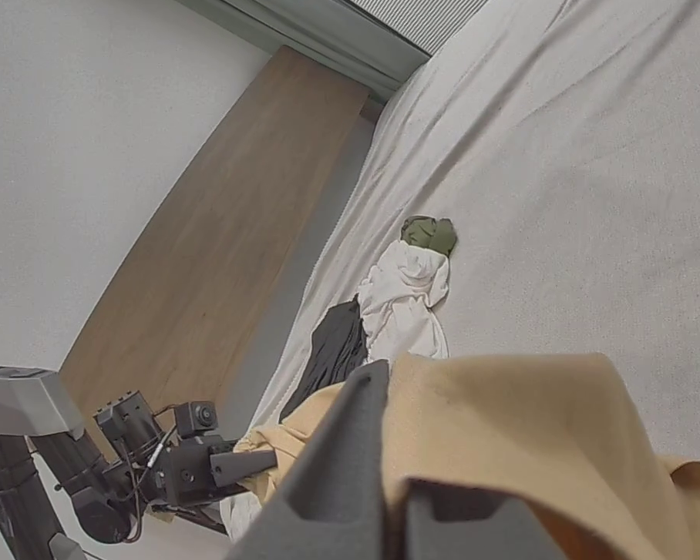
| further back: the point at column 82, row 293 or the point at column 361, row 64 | The point at column 361, row 64 |
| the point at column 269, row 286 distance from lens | 1.136 m |
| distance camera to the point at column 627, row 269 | 0.279 m |
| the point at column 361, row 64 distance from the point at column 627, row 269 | 1.285 m |
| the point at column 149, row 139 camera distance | 1.148 m |
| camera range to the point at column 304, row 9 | 1.126 m |
